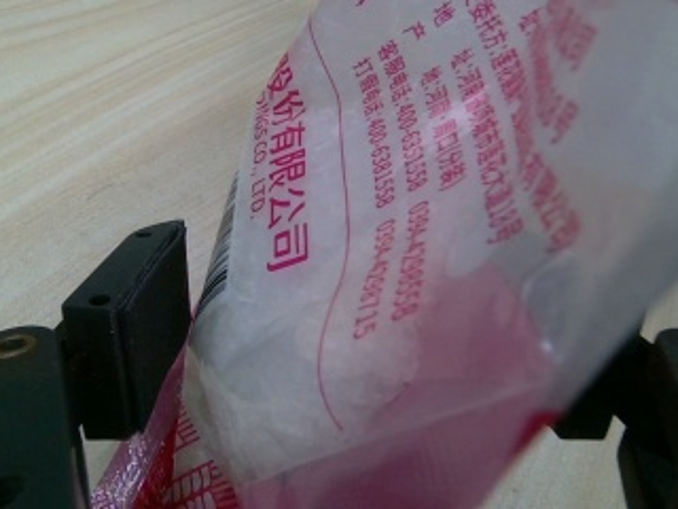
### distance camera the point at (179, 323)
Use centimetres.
8.5 cm

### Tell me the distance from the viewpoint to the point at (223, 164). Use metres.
0.149 m

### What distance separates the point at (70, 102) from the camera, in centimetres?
14.4 cm

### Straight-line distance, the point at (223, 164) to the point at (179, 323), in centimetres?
7.7 cm

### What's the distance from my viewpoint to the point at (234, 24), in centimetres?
19.7 cm

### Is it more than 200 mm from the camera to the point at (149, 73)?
no

